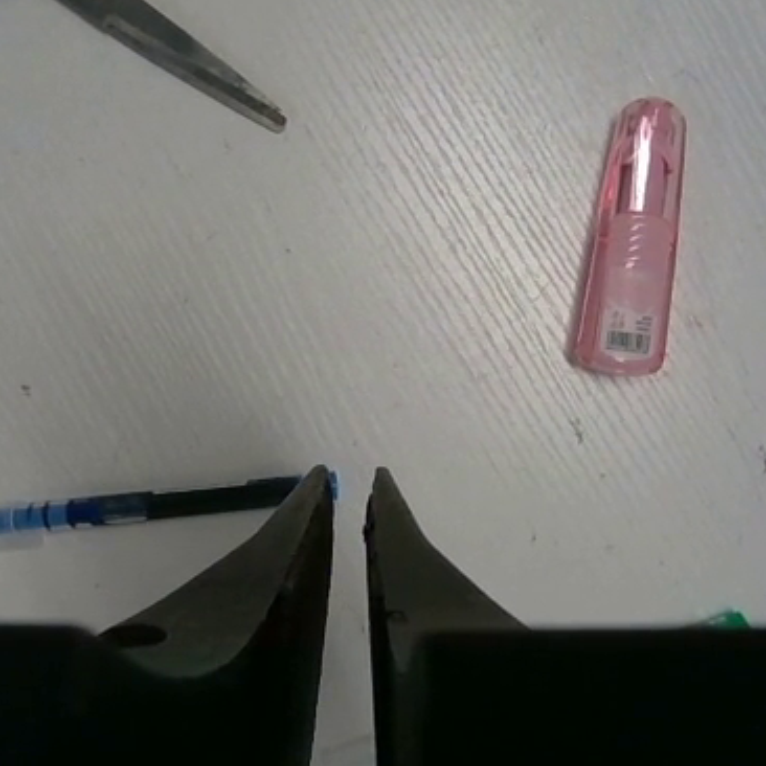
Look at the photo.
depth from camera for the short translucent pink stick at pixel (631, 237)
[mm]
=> 248 mm.
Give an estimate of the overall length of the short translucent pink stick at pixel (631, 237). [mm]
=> 85 mm.
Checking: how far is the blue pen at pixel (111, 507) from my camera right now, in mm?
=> 258 mm.
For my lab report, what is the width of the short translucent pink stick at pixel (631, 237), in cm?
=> 2.6 cm.
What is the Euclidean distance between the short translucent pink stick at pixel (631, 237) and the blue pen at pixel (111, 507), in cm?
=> 18.1 cm.
